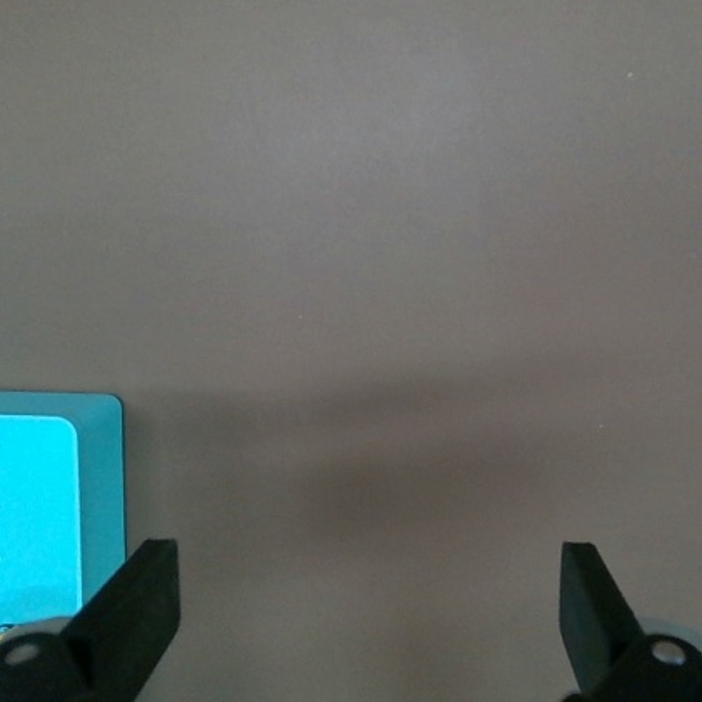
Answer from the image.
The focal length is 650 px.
- What forward advance puts the fingertips level with the bin located at x=100, y=454? Measure in cm. No need to be exact. Say it as you would aloud.
- thirty-two centimetres
- Estimate the left/right move needed to align the gripper with the bin located at x=100, y=454. Measure in cm. No need to be exact. Say it as you would aloud.
- left twenty-three centimetres
